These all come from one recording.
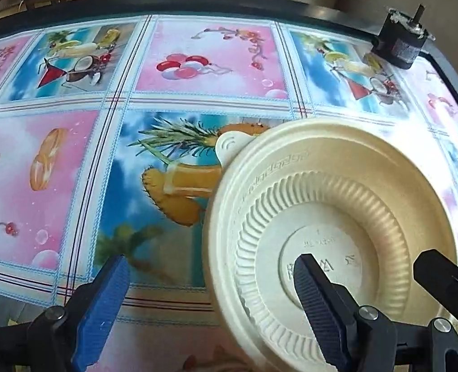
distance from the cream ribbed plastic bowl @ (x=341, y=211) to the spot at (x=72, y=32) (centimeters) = 32.5
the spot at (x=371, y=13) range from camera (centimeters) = 120.0
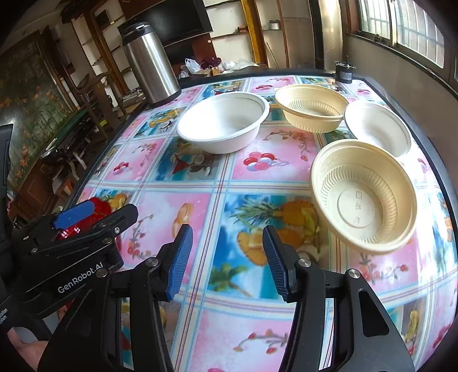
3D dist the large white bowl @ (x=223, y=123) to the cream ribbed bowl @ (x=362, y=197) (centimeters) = 26.6
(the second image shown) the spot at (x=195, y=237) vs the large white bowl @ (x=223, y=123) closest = spot at (x=195, y=237)
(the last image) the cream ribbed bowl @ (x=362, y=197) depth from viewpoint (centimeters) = 17.6
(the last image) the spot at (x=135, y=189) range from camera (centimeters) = 28.3
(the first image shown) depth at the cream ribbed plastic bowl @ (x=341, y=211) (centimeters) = 16.7
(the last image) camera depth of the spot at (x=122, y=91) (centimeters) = 220.2
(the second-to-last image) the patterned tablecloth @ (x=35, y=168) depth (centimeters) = 16.0
